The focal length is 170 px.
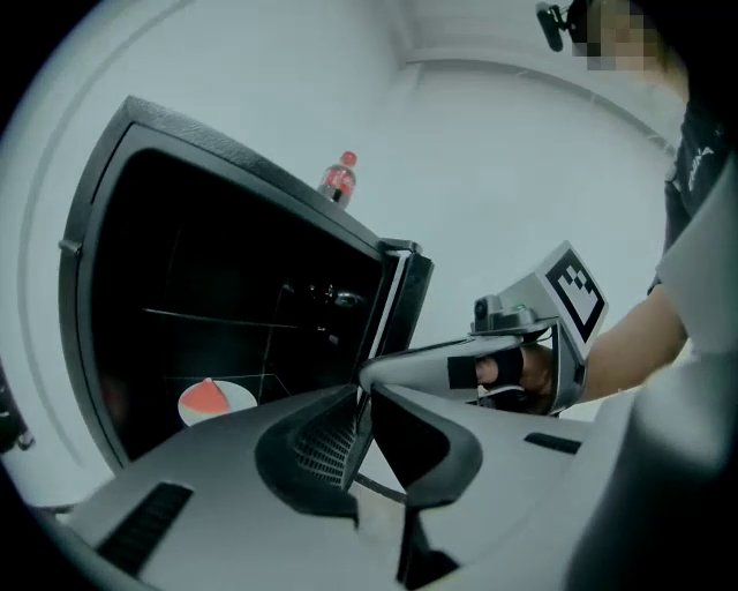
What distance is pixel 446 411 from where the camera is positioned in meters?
0.065

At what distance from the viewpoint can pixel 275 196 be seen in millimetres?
119

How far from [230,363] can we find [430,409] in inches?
18.96

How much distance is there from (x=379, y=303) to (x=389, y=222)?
1.136ft

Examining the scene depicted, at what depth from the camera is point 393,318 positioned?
24.6cm

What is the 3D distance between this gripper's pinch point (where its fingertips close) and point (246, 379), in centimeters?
46.8

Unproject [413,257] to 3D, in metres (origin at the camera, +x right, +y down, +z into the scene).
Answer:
(0.063, -0.054, 0.240)

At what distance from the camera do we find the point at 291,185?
0.408ft

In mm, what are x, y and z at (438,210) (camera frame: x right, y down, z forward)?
(216, -267, 488)

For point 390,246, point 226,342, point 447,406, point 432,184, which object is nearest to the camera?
point 447,406

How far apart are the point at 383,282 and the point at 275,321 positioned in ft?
1.056

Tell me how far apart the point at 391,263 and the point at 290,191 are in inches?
6.55

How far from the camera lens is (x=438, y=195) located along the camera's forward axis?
48.7cm

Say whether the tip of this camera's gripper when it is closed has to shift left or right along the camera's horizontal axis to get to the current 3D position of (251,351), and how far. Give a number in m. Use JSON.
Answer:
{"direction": "left", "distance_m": 0.315}

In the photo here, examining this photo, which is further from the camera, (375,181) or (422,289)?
(375,181)

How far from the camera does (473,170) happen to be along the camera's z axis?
47.2 centimetres

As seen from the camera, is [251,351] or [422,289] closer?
[422,289]

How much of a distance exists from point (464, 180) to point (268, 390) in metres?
0.894

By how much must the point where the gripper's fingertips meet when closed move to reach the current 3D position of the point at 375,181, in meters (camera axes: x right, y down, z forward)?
(0.012, -0.423, 0.392)

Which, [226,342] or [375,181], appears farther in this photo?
[375,181]

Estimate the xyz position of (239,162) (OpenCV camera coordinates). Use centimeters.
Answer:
(-9.4, -9.7, 8.9)

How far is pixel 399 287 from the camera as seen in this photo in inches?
9.63

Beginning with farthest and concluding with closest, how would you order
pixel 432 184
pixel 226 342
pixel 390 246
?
pixel 432 184
pixel 226 342
pixel 390 246

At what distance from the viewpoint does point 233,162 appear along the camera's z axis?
8.6cm

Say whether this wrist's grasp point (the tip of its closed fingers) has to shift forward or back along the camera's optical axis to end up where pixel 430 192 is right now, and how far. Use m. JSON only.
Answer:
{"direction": "forward", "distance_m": 0.380}

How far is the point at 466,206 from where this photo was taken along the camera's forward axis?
476 mm

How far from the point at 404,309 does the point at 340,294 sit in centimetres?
10.3
